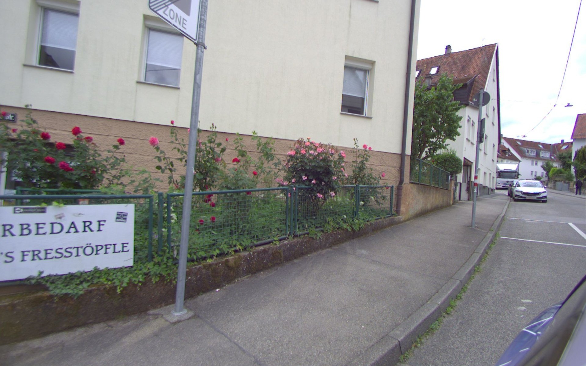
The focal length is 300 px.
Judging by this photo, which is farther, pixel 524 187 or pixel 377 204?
pixel 524 187

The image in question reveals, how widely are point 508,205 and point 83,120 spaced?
62.4 ft

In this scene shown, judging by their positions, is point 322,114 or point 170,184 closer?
point 170,184

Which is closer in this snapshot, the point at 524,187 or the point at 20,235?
the point at 20,235

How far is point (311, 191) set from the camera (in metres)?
5.07

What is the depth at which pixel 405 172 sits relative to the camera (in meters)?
8.27

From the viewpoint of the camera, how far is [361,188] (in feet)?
20.5

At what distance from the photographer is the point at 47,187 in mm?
4362

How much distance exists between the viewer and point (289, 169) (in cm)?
513

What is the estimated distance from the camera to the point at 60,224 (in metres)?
2.71

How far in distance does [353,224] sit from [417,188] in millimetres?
3863

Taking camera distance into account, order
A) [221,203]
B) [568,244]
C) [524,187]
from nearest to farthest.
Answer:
[221,203]
[568,244]
[524,187]

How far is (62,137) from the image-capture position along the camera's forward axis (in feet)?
20.8

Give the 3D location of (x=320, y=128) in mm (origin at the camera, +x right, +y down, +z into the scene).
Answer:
(799, -1246, 7699)

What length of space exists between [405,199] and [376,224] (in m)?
2.02

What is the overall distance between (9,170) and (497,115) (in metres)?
31.9

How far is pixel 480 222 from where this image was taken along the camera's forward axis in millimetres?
8876

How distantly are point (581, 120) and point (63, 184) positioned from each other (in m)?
66.1

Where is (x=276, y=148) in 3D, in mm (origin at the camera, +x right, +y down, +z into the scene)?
(-318, -738, 7417)

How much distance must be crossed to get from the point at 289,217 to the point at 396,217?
144 inches

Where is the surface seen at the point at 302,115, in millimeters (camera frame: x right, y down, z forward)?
(331, -1538, 7574)

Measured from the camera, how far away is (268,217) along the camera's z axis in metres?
5.04

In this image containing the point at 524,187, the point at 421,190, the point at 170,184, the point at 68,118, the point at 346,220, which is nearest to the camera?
the point at 170,184
